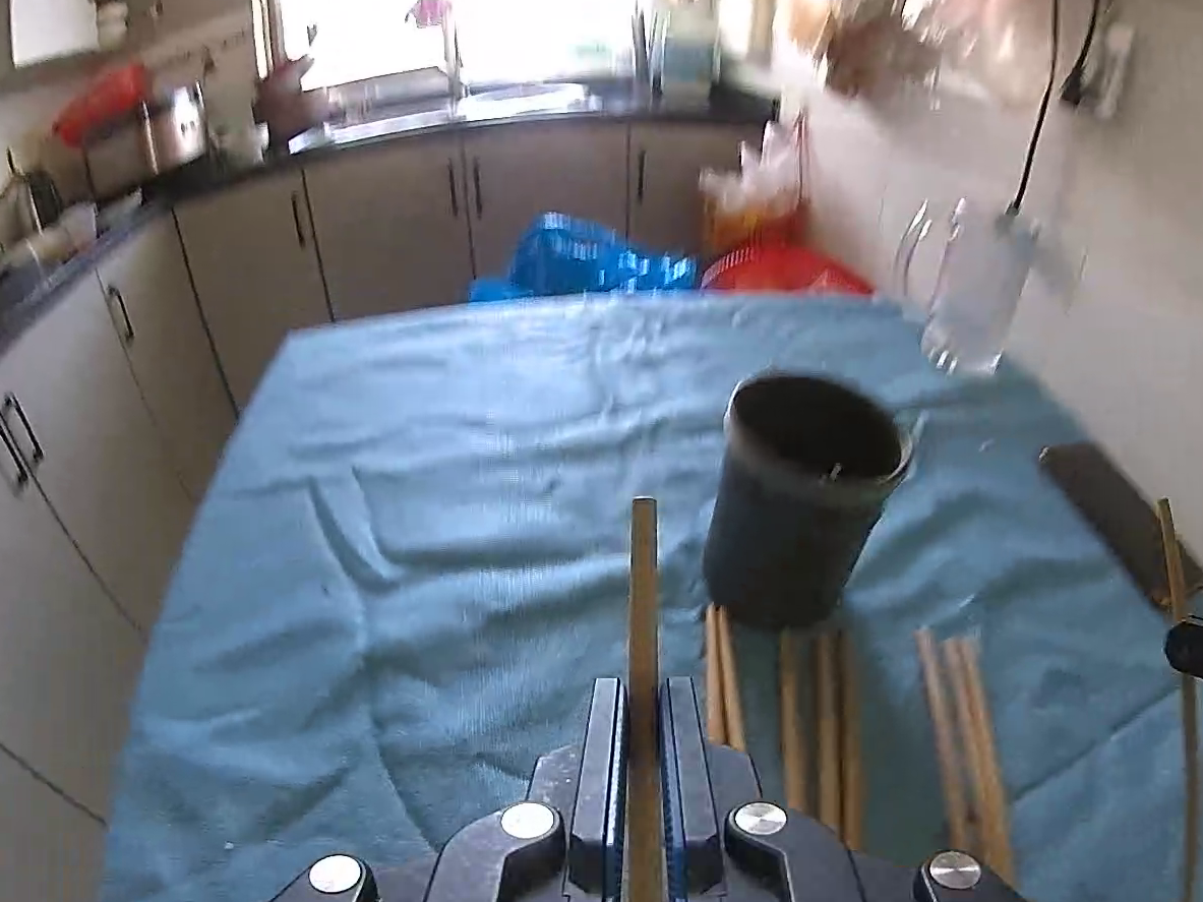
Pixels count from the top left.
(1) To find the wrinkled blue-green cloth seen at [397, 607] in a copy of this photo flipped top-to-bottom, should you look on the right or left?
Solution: left
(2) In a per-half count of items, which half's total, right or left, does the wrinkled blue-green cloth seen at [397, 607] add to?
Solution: left
